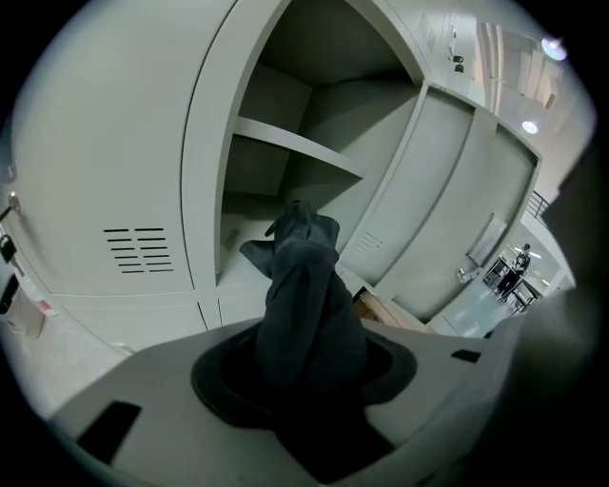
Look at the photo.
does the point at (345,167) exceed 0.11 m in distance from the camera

yes

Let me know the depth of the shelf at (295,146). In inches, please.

I'd estimate 6.6 in.

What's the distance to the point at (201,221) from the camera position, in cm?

Around 11.7 cm.

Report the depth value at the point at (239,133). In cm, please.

The depth is 12.5 cm.

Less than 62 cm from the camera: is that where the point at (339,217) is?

yes

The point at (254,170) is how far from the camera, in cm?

The point at (254,170) sits about 47.1 cm away.

